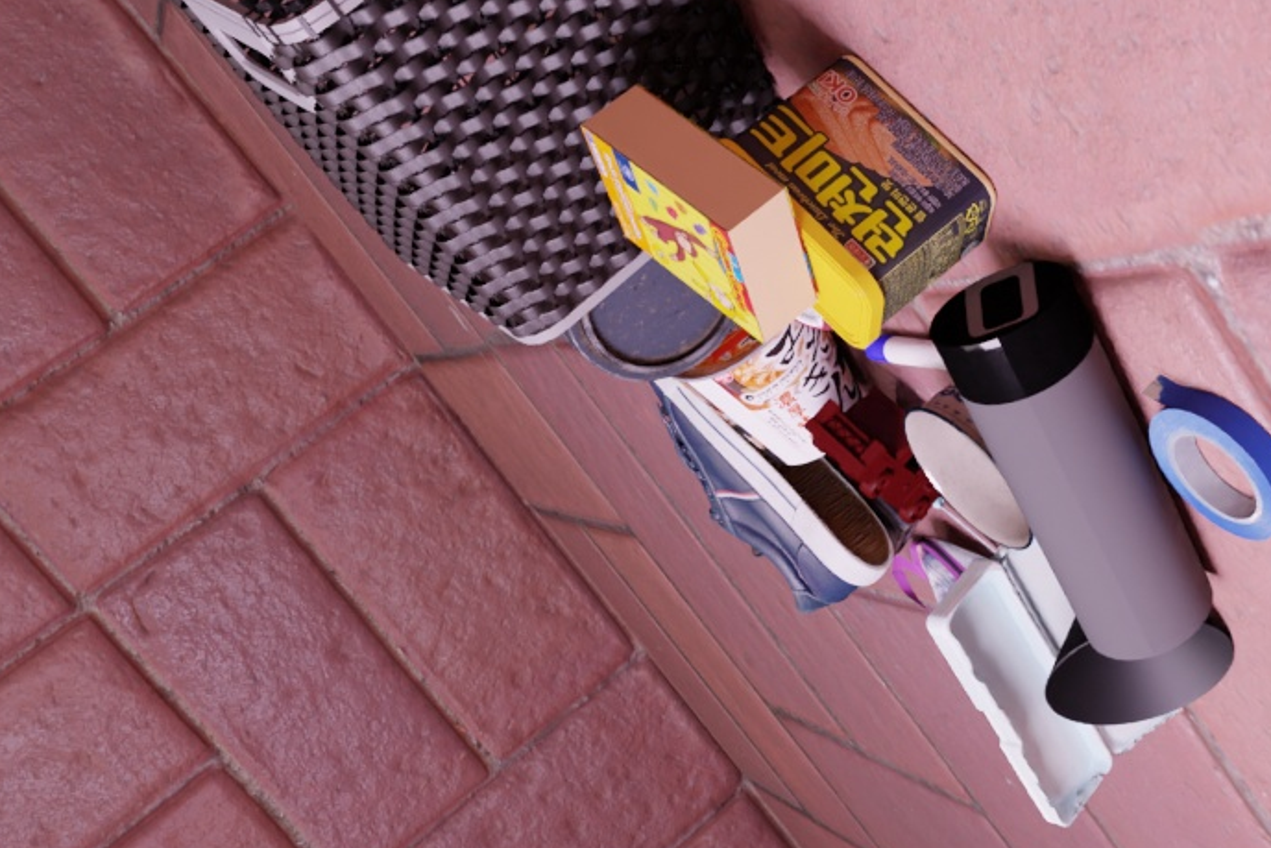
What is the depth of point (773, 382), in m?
1.191
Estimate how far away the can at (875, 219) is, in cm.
94.1
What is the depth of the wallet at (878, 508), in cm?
141.8
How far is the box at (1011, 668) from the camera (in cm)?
114.4
